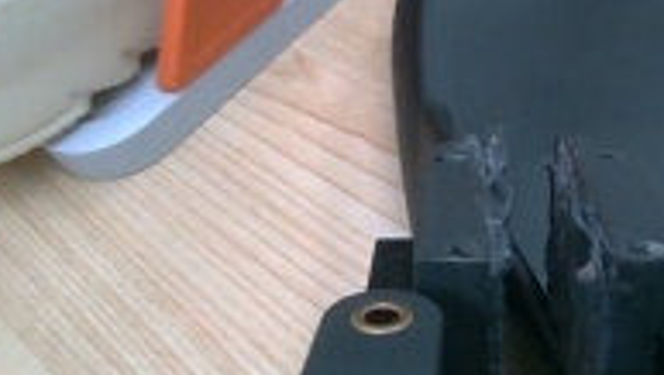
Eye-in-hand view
quick q: point 596,197 farther from cam than point 283,359?
A) Yes
B) No
B) No
Of the two, point 53,201 and point 555,338, which is closest to the camera?
A) point 53,201
B) point 555,338
B) point 555,338
what is distance of point 435,84 to the camera
A) 6.1 centimeters
B) 28.0 centimeters
C) 10.2 centimeters
D) 16.9 centimeters
D) 16.9 centimeters
So how far away from us is point 596,239 in this picture?
A) 15.8 centimeters
B) 7.8 centimeters
B) 7.8 centimeters
Point 620,252 — depth?
A) 7.2 centimeters
B) 3.8 centimeters
A) 7.2 centimeters
